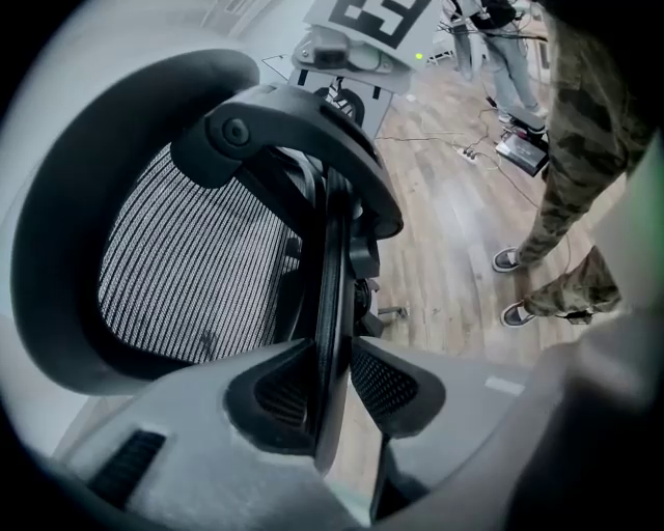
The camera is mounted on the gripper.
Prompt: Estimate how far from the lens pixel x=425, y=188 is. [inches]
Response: 38.1

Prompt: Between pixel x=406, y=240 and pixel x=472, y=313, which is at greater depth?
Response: pixel x=406, y=240

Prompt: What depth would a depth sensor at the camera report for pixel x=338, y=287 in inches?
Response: 3.9

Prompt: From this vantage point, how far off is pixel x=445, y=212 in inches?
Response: 33.0

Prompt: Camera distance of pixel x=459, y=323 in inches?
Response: 25.1

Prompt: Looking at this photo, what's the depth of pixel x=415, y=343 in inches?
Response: 29.4

